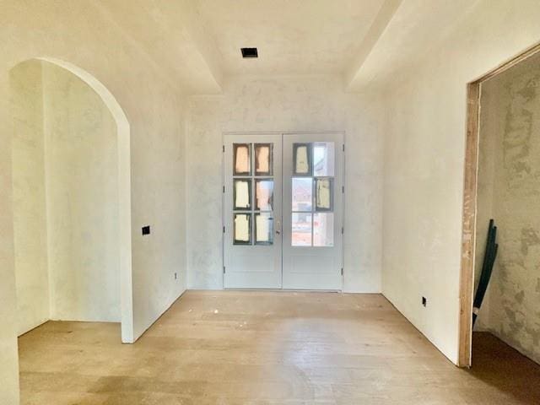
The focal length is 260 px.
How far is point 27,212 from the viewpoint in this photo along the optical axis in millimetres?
2730

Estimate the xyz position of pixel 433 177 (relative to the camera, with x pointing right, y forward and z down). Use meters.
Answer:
(1.60, 2.55, -0.24)

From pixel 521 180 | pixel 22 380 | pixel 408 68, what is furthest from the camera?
pixel 408 68

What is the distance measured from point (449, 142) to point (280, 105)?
2288 millimetres

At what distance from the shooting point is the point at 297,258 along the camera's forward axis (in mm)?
3898

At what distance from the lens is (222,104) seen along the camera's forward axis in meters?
3.89

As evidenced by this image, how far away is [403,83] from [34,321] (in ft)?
16.6

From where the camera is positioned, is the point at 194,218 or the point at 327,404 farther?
the point at 194,218

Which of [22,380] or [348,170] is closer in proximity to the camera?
[22,380]

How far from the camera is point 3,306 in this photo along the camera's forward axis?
1.38 meters

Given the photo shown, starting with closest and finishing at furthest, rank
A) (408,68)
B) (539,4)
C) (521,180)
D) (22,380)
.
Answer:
(539,4)
(22,380)
(521,180)
(408,68)

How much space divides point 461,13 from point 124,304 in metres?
3.86

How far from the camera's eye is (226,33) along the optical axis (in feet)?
9.09

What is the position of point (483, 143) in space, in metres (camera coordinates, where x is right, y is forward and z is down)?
(2.23, 2.72, -0.62)

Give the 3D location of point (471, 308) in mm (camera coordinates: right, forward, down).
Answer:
(1667, 2156, 877)

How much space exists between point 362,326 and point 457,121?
7.37 ft

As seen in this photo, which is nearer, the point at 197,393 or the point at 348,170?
the point at 197,393

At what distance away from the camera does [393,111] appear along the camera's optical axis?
3473 mm

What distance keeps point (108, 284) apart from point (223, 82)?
3.03 metres

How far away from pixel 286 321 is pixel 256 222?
1.47 metres

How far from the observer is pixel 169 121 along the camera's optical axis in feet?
11.0

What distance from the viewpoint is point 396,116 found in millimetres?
3363

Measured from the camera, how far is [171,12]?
2.06 meters
